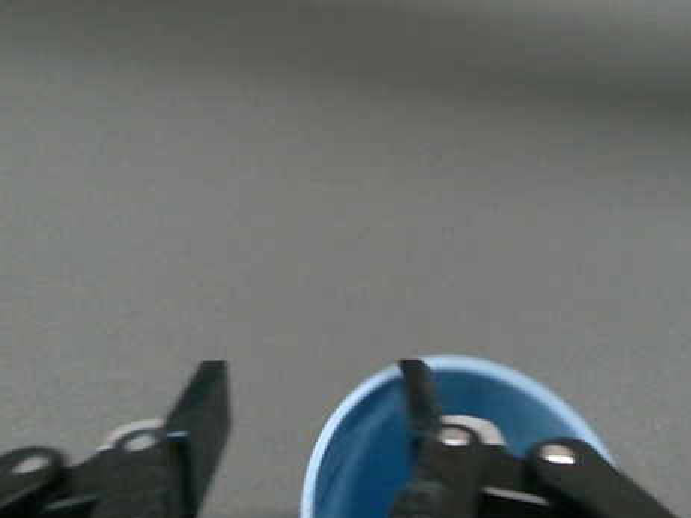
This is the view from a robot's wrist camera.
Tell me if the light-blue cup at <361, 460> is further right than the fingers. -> Yep
